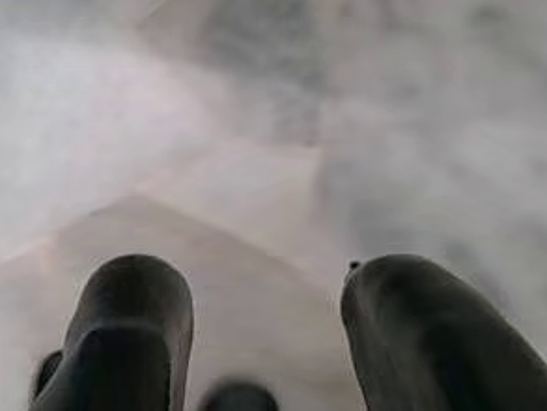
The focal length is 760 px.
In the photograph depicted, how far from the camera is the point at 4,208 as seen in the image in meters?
0.623

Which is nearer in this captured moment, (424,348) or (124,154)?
(424,348)

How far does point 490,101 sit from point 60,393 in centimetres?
59.5

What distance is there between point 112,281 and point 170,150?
0.536 meters

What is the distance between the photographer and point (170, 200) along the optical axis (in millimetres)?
620

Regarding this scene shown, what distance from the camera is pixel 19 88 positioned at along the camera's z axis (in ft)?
2.084

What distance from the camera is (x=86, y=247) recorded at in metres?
0.619

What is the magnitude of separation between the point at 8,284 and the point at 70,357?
58.3cm

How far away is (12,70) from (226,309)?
281 mm

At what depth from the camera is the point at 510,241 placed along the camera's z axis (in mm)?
619

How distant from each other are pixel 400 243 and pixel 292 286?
9.1 centimetres

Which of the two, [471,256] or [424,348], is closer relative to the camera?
[424,348]

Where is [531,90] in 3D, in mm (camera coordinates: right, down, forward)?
(195, -89, 626)

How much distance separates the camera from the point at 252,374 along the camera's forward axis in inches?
23.93

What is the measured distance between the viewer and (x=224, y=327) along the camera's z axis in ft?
2.005

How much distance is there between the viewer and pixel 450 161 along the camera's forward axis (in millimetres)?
621

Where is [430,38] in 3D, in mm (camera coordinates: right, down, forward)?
(121, -133, 630)

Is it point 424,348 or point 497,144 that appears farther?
point 497,144

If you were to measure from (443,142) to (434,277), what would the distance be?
54.3cm

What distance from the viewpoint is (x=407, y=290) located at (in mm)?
93

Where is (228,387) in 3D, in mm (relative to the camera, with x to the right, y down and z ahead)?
(-38, 146, 605)
